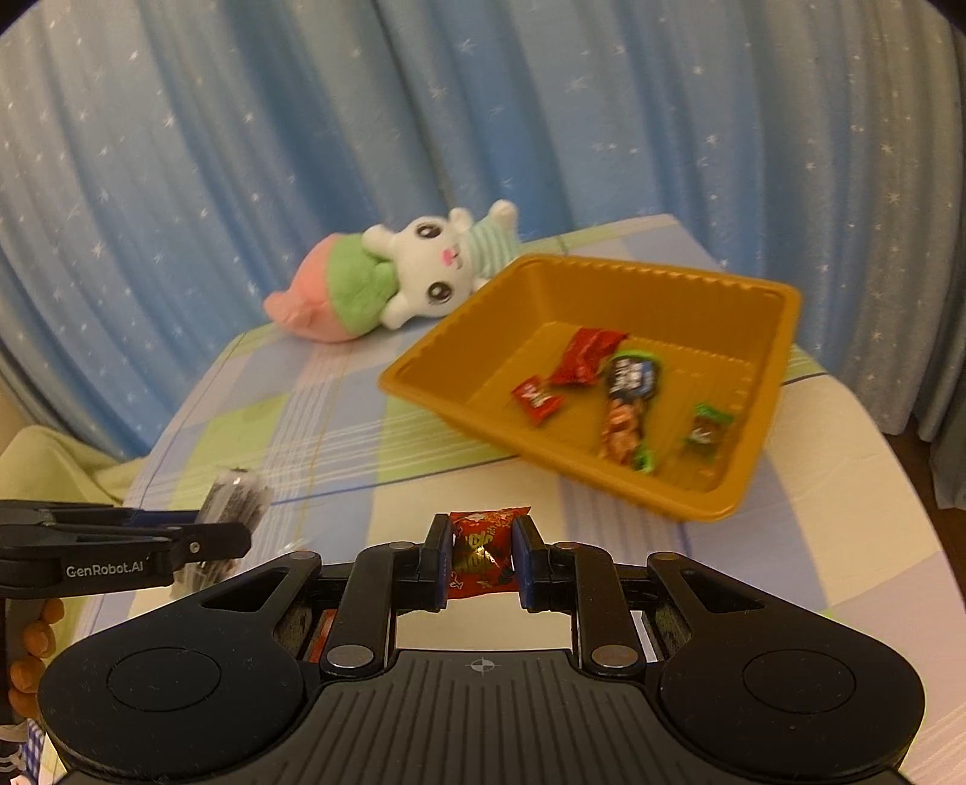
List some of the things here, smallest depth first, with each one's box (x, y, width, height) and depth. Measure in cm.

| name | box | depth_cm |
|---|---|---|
| clear plastic packet | [171, 469, 102, 130] | 21.9 |
| small green packet | [685, 403, 49, 54] | 27.9 |
| orange plastic tray | [380, 254, 420, 267] | 32.9 |
| white plush toy | [362, 200, 157, 130] | 48.8 |

